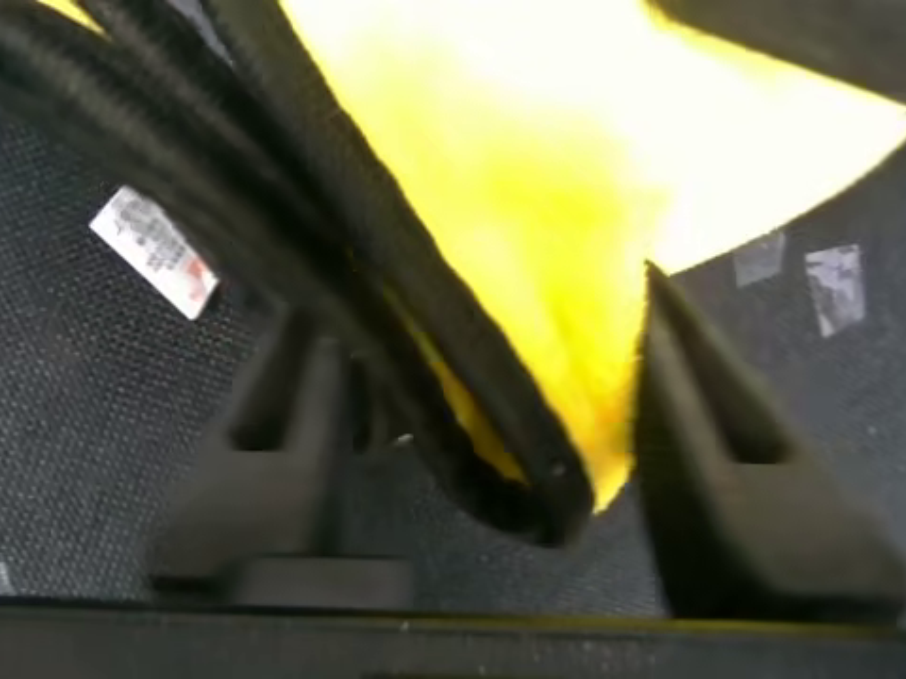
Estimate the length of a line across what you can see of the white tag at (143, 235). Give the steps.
Physical span ≈ 2.4 cm
Endpoints: (106, 202), (210, 297)
Apparent span = √((210 - 106)² + (297 - 202)²) = 141 px
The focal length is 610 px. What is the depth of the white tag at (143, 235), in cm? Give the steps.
Distance = focal length × physical span / apparent span = 610 × 2.4 / 141 = 10.4 cm
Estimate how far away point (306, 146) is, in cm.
7.9
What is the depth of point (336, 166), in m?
0.080
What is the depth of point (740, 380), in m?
0.086
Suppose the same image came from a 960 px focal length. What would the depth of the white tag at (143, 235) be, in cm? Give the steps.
Distance = focal length × physical span / apparent span = 960 × 2.4 / 141 = 16.3 cm
